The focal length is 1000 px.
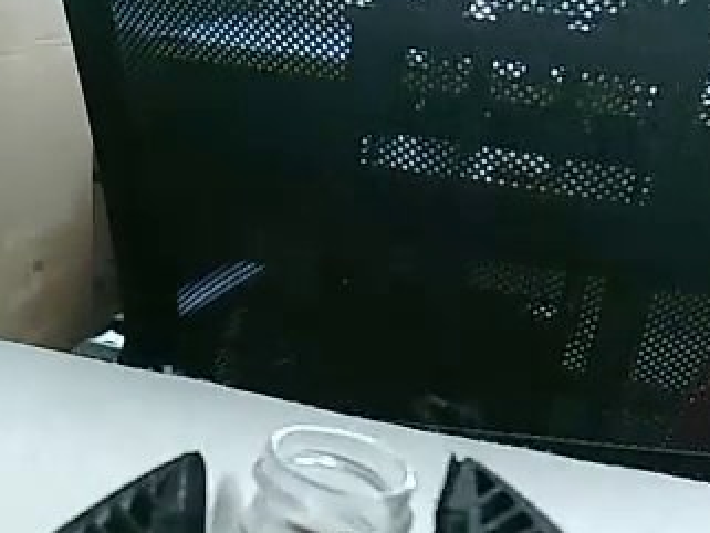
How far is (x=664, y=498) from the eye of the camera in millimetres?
362

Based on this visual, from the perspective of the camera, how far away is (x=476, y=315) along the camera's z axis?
1.952 feet

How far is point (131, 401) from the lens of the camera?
0.40m

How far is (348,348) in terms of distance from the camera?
62.2cm

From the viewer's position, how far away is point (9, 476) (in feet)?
1.11

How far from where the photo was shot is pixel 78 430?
37.5 centimetres

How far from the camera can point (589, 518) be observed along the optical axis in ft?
1.14
